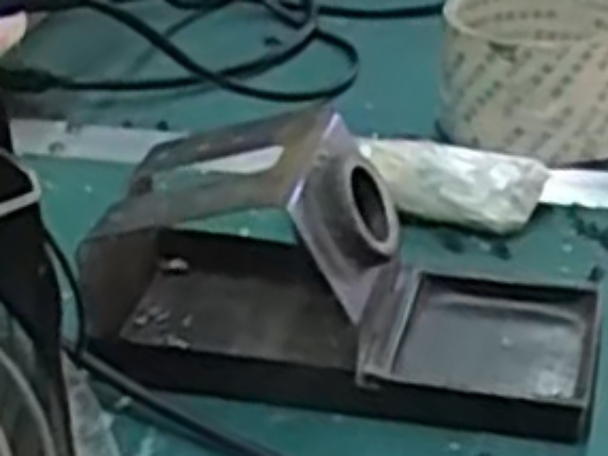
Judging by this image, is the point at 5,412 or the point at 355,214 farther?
the point at 355,214

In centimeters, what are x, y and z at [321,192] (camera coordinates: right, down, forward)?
(0.5, -1.1, 41.3)

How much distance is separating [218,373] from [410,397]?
6.2 centimetres

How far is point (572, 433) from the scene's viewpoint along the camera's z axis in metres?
0.41

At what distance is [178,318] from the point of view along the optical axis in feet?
1.55

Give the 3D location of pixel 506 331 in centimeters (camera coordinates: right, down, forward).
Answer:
(6.8, 3.5, 45.6)

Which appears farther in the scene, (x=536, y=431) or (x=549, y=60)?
(x=549, y=60)

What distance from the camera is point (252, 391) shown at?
0.43 m

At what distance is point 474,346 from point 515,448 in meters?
0.05

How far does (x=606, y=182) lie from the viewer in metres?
0.55

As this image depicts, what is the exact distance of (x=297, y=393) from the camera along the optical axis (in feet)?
1.40

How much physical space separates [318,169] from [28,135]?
22.9cm

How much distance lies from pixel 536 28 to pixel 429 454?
271mm

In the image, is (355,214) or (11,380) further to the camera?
(355,214)

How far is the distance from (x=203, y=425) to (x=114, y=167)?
190 mm

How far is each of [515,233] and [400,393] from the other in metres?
0.12

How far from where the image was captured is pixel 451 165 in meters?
0.52

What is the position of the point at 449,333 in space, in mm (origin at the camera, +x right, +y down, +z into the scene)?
(49, 35, 456)

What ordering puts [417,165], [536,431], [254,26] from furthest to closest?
[254,26], [417,165], [536,431]

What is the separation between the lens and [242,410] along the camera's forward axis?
1.412ft

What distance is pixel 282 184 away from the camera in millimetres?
407

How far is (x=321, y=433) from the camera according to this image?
418mm

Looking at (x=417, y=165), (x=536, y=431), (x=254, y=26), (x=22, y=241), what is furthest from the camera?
(x=254, y=26)
